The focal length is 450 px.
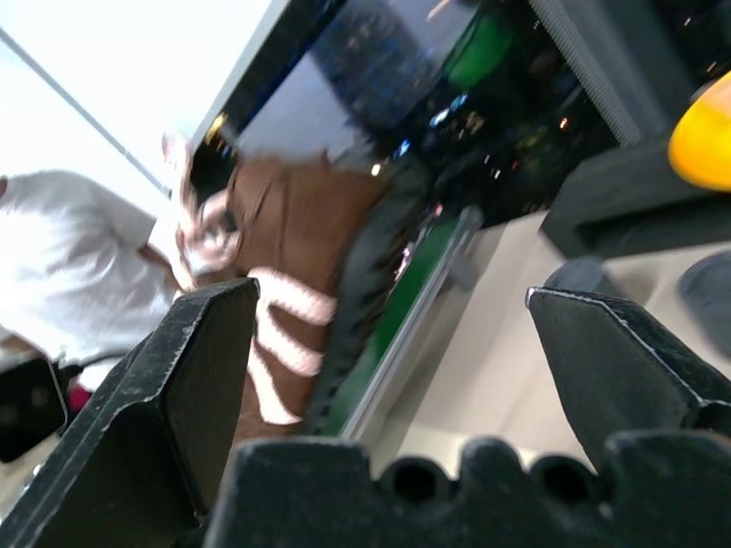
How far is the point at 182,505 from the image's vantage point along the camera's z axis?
0.067m

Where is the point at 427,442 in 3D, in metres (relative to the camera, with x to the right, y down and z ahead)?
(0.071, 0.183, 0.483)

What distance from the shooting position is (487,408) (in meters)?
0.462

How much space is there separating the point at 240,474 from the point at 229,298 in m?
0.043

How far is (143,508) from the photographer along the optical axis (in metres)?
0.060

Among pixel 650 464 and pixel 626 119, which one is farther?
pixel 626 119

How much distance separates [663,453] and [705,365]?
23mm

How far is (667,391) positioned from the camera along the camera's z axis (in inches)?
2.46

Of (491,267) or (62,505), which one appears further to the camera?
(491,267)

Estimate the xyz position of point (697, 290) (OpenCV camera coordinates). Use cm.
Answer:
(23.8, 1.3, 31.9)

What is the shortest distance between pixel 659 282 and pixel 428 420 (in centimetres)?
27.4

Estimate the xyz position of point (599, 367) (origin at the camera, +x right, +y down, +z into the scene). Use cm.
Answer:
(4.1, 1.7, 7.8)

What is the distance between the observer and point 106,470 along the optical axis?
55 mm

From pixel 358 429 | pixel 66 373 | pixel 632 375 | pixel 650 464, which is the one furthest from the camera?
pixel 358 429

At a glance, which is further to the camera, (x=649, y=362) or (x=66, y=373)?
(x=66, y=373)

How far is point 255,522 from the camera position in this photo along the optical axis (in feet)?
0.139

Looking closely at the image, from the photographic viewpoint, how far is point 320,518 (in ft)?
0.139

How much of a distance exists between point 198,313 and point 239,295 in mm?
19

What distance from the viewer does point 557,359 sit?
0.094 meters

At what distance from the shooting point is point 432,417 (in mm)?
512

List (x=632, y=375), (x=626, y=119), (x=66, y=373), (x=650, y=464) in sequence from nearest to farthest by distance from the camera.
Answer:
(x=650, y=464)
(x=632, y=375)
(x=66, y=373)
(x=626, y=119)

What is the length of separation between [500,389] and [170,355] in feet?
1.483
